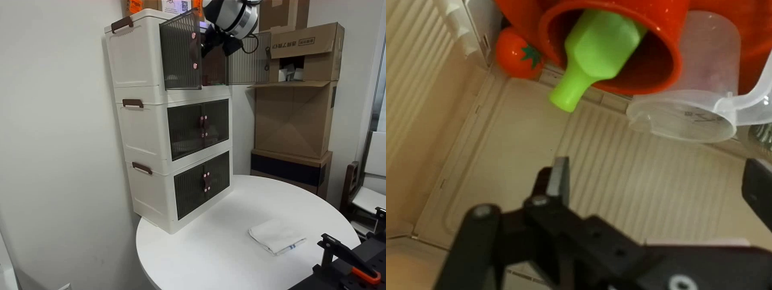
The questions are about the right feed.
Query: Could you tell me the width of the toy tomato seen at (519, 54)? Answer in a sentence.
Result: To fit around the toy tomato seen at (519, 54), the fingers should spread 5.9 centimetres.
Query: What's the depth to the toy tomato seen at (519, 54)? Answer in a sentence.
Result: The camera is separated from the toy tomato seen at (519, 54) by 34.1 centimetres.
